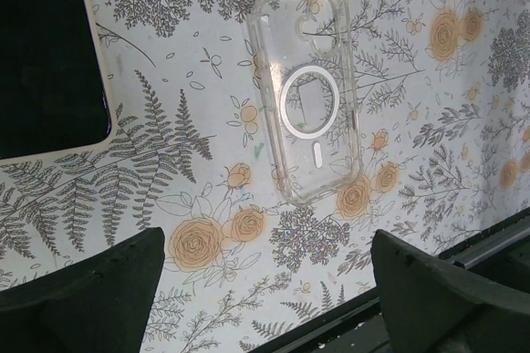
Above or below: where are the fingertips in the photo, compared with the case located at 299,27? Below
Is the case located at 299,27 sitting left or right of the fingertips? right
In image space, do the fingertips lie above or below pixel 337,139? Below
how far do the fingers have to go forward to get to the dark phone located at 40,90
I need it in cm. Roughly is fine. 7
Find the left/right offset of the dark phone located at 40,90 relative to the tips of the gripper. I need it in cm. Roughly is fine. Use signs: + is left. 11
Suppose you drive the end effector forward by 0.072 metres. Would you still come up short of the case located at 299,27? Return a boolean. True
